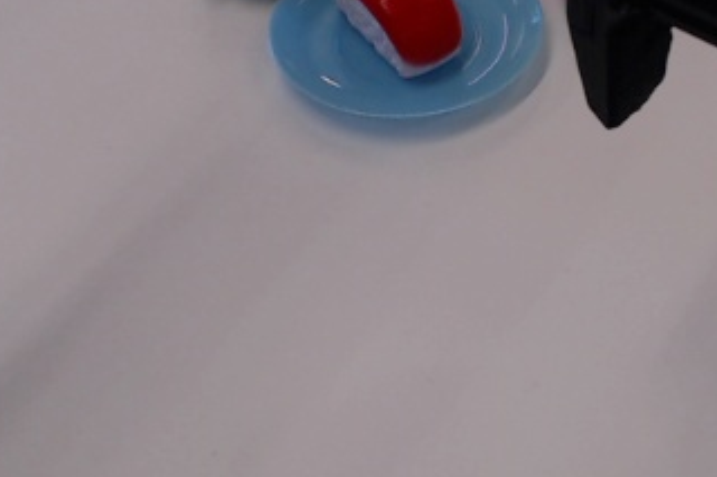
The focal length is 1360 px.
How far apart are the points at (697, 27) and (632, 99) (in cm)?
4.3
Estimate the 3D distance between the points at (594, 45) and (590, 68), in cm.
0.9
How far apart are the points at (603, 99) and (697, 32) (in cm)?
3.7
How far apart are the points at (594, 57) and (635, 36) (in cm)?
1.3
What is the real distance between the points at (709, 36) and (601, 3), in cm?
2.7
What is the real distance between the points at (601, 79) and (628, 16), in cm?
1.8
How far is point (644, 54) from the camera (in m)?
0.353
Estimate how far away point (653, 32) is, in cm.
35.2
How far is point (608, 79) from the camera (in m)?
0.343
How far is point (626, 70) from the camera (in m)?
0.349
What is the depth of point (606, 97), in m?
0.348
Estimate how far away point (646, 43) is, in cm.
35.1
